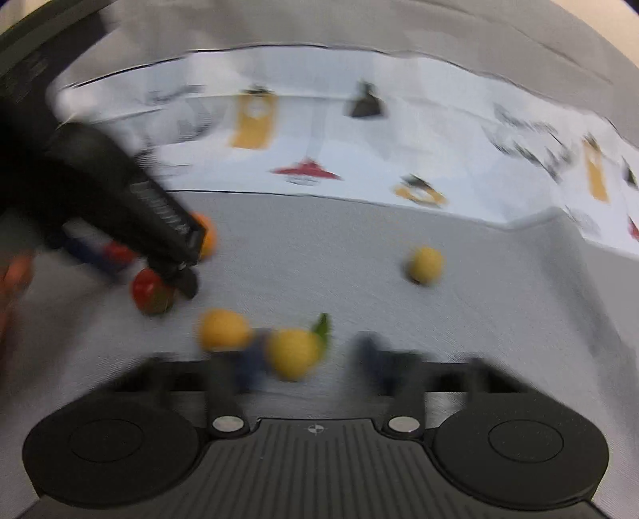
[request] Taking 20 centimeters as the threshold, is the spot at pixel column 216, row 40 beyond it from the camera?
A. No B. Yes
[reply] B.
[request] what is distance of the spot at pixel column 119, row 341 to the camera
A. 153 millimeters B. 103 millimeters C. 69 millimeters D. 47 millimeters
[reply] A.
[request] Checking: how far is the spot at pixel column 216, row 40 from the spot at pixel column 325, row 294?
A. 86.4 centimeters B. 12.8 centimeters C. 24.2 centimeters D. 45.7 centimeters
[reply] D.
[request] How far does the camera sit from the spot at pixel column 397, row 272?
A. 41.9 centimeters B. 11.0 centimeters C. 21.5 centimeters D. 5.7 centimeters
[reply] C.
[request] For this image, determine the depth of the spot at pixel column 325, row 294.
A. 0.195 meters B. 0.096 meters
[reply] A.
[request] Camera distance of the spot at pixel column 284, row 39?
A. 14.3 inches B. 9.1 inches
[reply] A.
